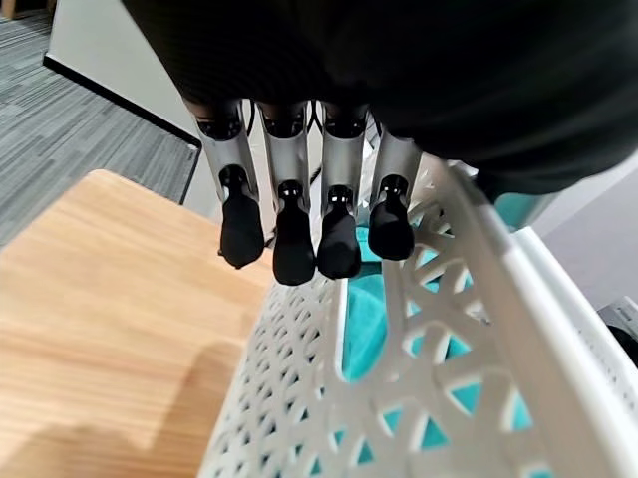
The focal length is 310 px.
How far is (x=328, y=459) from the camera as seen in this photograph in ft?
0.33

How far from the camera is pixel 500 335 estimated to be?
0.06 metres

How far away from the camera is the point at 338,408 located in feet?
0.36

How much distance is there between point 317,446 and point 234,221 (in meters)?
0.08

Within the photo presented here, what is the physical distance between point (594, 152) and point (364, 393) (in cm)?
8.8

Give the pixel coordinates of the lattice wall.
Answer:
(418, 330)

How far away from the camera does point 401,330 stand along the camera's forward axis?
10.2 cm

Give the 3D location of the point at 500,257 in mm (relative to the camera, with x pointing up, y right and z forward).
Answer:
(0, 40, 71)

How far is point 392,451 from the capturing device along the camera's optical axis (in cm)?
8.5

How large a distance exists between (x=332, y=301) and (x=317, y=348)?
0.03 m

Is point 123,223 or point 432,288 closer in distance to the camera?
point 432,288

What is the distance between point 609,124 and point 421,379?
70mm

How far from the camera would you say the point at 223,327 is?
1.053 ft

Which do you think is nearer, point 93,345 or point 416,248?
point 416,248

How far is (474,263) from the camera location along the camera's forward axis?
0.255 feet

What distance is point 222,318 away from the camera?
12.95 inches

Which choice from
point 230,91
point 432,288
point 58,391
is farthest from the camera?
point 58,391

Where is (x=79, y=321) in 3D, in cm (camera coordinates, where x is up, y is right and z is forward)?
(-4.9, -18.9, 24.2)
